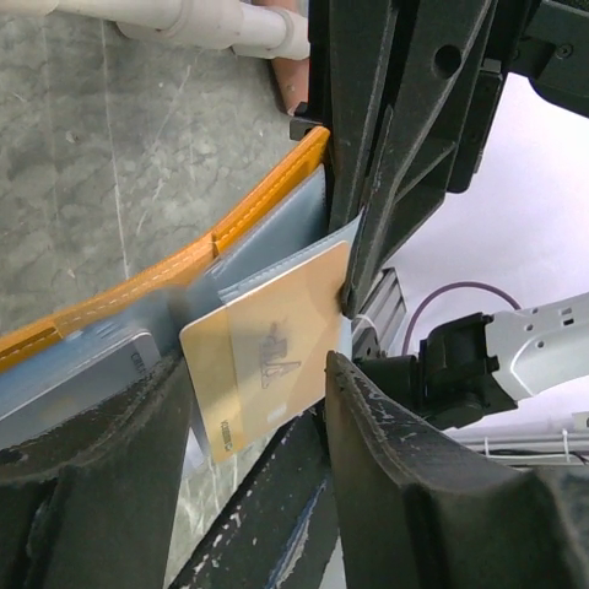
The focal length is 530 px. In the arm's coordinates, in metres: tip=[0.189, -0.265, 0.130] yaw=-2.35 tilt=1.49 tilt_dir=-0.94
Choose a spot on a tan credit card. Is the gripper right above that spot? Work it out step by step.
Tan credit card: at (254, 346)
Where the gripper would land: (239, 363)
Offset right in the picture ~ 0.001 m
Offset up in the picture ~ 0.006 m
Picture right, in the arm's axes = (cos(yaw), sin(yaw)) = (cos(-2.35), sin(-2.35)) = (-0.703, -0.711)
Picture up, in the arm's axes = (-sin(yaw), cos(yaw)) = (0.711, -0.703)
Move = offset right * picture right + offset up * picture up = 0.001 * (-0.703, -0.711) + 0.006 * (0.711, -0.703) = (0.004, -0.005) m
New position = tip + move = (0.189, -0.265) + (0.004, -0.005) = (0.193, -0.270) m
Distance to move = sqrt(0.004**2 + (-0.005)**2) = 0.006 m
Lined up (within 0.02 m)? 0.006 < 0.02, so yes
